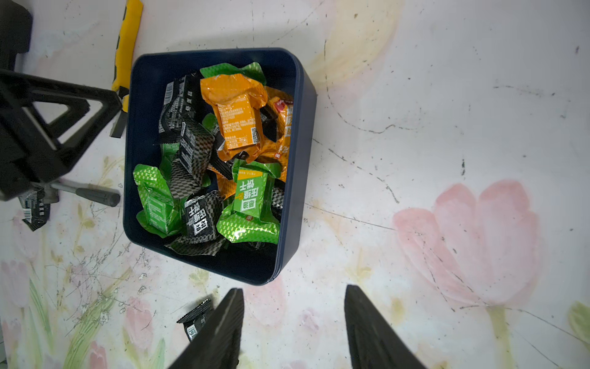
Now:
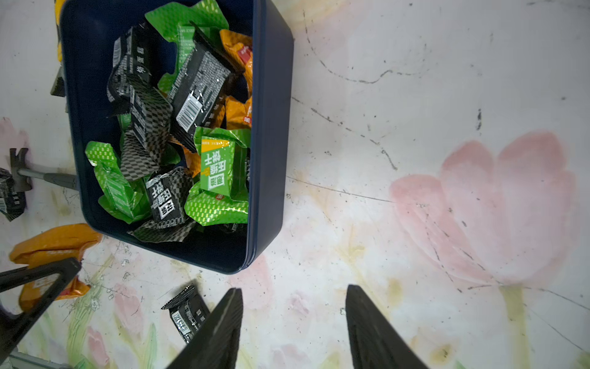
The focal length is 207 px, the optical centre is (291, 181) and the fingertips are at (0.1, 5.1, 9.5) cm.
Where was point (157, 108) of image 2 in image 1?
[203, 138]
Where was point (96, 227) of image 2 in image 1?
[132, 239]
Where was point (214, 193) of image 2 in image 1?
[245, 215]
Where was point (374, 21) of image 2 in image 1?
[381, 87]
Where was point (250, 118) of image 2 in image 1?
[280, 154]
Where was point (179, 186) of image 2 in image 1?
[213, 207]
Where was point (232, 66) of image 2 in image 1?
[269, 113]
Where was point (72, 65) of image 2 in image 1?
[134, 101]
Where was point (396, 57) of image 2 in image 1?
[398, 115]
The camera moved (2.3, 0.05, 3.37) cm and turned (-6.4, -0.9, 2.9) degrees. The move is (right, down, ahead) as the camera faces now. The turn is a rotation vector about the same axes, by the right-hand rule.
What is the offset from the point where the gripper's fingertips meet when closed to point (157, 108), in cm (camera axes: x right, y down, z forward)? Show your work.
In image 1: (203, 138)
Lens distortion: small
With the camera's turn undone = (203, 138) rotated by (6.4, 0.9, -2.9) degrees = (202, 118)
Disparity in x = 202 − 157 = 45 px
Pixels from centre = 202 − 291 = -89 px
Depth = (focal length × move right − pixels from centre × move ahead) / disparity = (207 × 2.3 − (-89) × 3.37) / 45 = (476.1 − (-299.93)) / 45 = 776.03 / 45 = 17.2 cm
Right of the camera ≈ -11.2 cm
Down from the camera ≈ -5.7 cm
From the fingertips = (right, down, depth) − fingertips = (-11.2, -5.7, 17.2) − (0.1, 5.1, 9.5) = (-11.3, -10.8, 7.7) cm
Would the fingertips close on that exact spot? no
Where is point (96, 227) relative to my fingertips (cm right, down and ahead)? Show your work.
In image 1: (132, 239)
Lens distortion: small
With the camera's turn undone = (132, 239) rotated by (6.4, 0.9, -2.9) degrees = (144, 222)
Disparity in x = 144 − 96 = 48 px
Pixels from centre = 144 − 291 = -147 px
Depth = (focal length × move right − pixels from centre × move ahead) / disparity = (207 × 2.3 − (-147) × 3.37) / 48 = (476.1 − (-495.39)) / 48 = 971.49 / 48 = 20.2 cm
Right of the camera ≈ -19.1 cm
Down from the camera ≈ 4.2 cm
From the fingertips = (right, down, depth) − fingertips = (-19.1, 4.2, 20.2) − (0.1, 5.1, 9.5) = (-19.2, -0.9, 10.7) cm
Would the fingertips close on that exact spot? no
